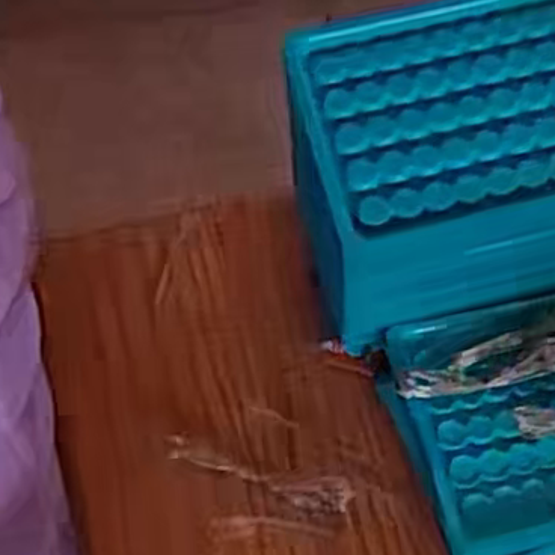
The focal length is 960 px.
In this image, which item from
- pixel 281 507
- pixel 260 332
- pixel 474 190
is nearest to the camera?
pixel 474 190

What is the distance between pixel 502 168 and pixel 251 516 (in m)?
0.158

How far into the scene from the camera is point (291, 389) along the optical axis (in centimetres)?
38.8

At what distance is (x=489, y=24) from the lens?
0.359 metres

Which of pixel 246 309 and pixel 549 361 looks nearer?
pixel 549 361

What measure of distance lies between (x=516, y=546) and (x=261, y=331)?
135 millimetres

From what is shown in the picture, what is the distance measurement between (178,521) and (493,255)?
6.05 inches

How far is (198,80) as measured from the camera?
1.158 metres

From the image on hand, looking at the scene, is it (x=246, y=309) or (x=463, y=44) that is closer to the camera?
(x=463, y=44)

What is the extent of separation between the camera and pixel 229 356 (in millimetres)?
393

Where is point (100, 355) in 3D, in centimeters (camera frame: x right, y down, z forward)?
(-7.1, 3.2, 39.4)

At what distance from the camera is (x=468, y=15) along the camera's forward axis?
36.0 cm

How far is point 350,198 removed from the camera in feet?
1.097

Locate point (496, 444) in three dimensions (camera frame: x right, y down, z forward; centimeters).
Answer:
(8.2, 6.2, 35.2)

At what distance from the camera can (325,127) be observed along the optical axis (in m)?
0.349

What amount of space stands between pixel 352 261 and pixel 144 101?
83.5 cm

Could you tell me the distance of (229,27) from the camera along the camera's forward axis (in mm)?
1173

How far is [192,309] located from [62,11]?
92.1cm

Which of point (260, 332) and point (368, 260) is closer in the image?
point (368, 260)

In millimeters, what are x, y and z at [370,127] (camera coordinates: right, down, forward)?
(33, -53, 345)

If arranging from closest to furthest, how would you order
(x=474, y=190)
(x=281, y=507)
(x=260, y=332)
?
(x=474, y=190)
(x=281, y=507)
(x=260, y=332)

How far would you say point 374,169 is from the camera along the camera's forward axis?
0.338 meters

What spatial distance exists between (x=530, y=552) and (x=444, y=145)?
150 millimetres
